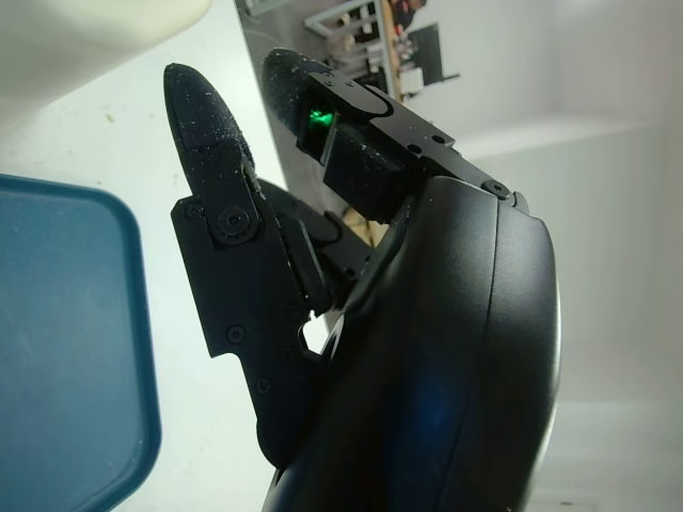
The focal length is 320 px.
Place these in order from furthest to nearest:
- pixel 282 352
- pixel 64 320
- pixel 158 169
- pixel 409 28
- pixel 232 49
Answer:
pixel 409 28 → pixel 232 49 → pixel 158 169 → pixel 64 320 → pixel 282 352

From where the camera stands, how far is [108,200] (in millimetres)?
279

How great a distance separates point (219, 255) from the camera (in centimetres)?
7.4

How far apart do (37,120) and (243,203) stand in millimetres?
268

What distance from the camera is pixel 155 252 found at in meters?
0.320

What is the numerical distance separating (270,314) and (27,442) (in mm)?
264

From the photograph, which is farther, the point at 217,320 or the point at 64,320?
the point at 64,320

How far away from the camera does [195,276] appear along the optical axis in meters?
0.073

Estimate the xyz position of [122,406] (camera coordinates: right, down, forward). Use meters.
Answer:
(-0.180, 0.136, 0.275)

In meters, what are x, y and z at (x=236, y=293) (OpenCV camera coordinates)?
(-0.021, 0.010, 0.072)

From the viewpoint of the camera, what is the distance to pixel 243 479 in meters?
0.412

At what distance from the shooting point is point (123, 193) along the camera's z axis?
29.4 centimetres

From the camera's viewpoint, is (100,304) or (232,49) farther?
(232,49)

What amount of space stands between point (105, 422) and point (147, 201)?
0.199 m

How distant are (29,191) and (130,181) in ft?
0.273

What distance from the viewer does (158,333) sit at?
316 mm

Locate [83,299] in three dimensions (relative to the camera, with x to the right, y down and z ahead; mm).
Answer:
(-198, 39, 255)

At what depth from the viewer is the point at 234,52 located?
483mm

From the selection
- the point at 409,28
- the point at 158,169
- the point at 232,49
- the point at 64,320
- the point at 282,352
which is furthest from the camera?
the point at 409,28

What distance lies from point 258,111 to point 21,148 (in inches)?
14.29

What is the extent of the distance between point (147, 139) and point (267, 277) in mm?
326

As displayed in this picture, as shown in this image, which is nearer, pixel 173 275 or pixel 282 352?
pixel 282 352

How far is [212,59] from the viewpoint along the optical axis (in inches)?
17.03
